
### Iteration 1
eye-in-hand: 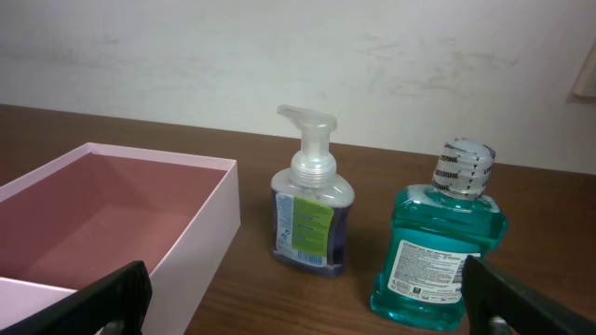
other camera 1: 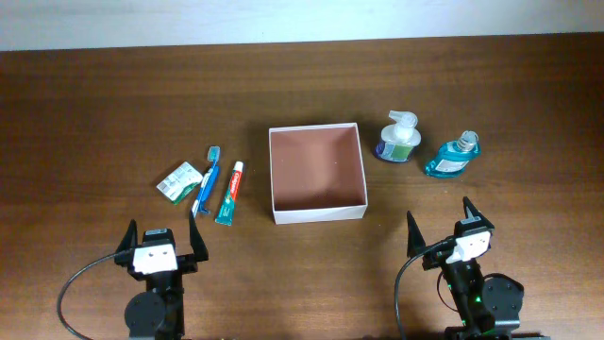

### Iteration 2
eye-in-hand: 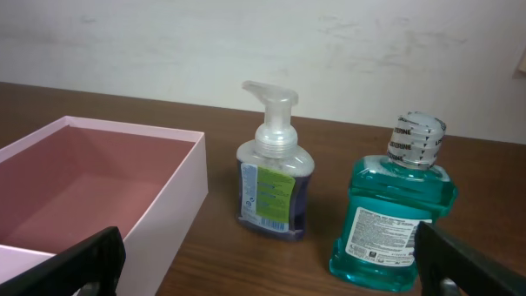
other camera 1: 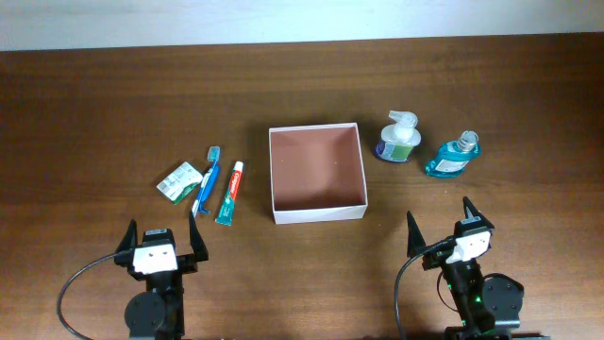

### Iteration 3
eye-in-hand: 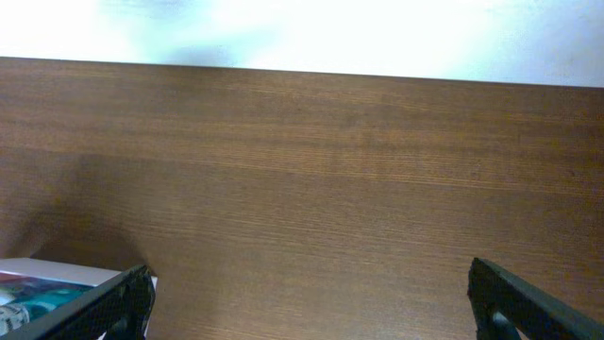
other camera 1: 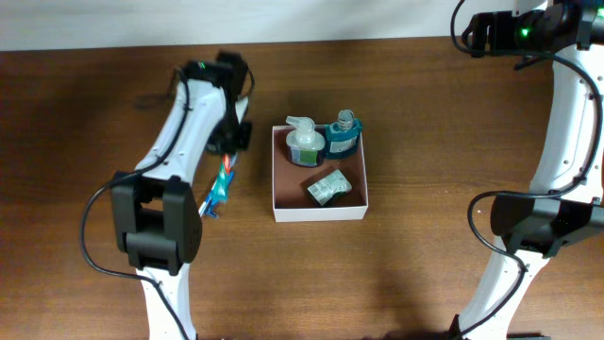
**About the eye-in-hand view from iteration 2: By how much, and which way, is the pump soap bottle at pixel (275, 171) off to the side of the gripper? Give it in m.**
right 0.014 metres

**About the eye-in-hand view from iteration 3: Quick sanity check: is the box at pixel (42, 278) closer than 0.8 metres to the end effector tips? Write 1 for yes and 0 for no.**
1

